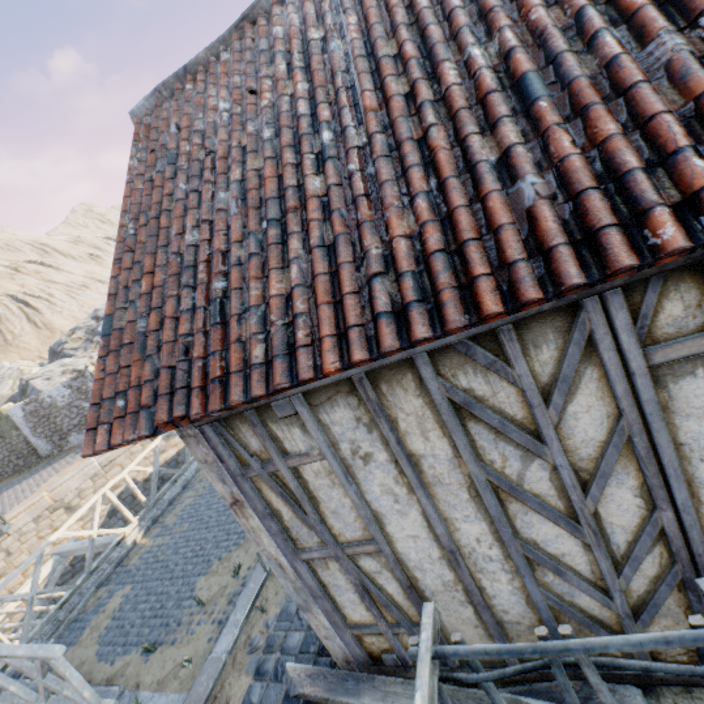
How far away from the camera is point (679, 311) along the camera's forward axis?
76.7 inches

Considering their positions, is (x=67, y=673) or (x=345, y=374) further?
(x=67, y=673)

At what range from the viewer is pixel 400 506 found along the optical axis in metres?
2.97

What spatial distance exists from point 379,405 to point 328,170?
1.67 meters

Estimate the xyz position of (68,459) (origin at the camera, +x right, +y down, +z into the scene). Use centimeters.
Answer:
(-1244, 465, 1831)

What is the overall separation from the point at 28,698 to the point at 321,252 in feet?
22.9

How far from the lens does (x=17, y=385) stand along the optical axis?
25.2 meters

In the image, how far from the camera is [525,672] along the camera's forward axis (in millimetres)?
2710

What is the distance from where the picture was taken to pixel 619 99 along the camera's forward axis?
2.01m

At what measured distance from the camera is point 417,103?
2.66m

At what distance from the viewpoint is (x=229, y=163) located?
374 cm

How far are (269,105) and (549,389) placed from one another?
329cm

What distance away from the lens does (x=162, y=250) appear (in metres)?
3.78

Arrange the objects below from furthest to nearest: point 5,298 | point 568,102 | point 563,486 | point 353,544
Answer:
point 5,298 > point 353,544 > point 563,486 > point 568,102

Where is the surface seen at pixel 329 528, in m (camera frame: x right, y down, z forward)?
(-0.17, 1.34, 3.27)

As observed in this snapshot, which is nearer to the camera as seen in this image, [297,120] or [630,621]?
[630,621]

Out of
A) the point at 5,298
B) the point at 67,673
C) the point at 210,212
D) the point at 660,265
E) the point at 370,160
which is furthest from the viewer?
the point at 5,298

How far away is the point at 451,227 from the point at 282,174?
5.32 feet

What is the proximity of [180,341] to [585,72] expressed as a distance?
3076mm

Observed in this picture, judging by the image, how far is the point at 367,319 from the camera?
241 cm

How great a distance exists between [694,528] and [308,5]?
4986mm

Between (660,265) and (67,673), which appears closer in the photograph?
(660,265)

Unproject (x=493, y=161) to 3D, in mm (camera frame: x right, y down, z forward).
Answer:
(777, -1058, 2278)
